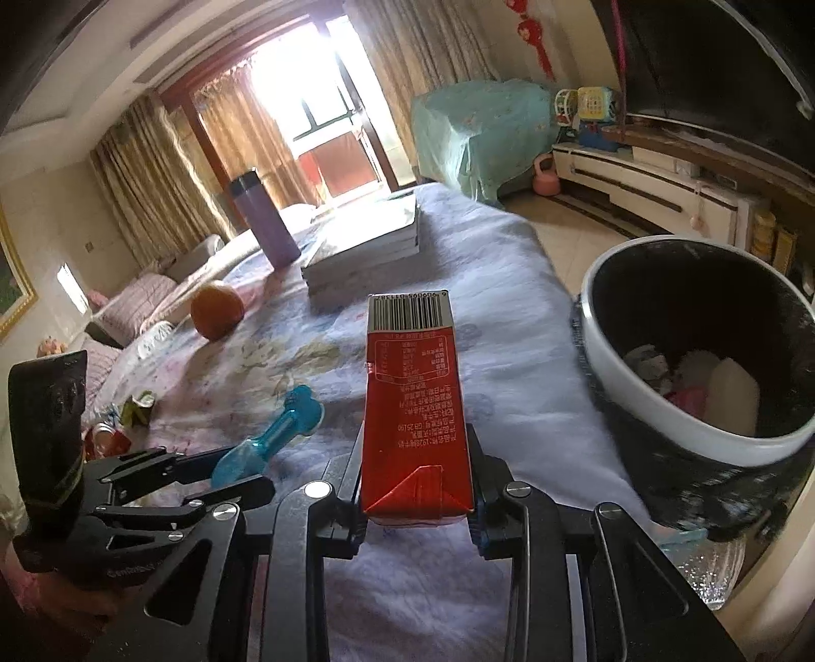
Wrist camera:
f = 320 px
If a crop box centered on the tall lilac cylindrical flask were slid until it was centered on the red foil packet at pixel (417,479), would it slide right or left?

Right

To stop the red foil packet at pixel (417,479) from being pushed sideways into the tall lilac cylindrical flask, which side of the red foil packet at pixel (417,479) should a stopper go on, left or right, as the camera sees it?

Left

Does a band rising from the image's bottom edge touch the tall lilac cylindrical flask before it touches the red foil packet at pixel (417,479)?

No

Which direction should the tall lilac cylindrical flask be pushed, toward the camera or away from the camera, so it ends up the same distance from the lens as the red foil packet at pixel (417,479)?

Toward the camera

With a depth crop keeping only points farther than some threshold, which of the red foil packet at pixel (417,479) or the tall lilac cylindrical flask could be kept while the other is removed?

The tall lilac cylindrical flask

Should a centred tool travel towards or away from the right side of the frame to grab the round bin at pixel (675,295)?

Towards

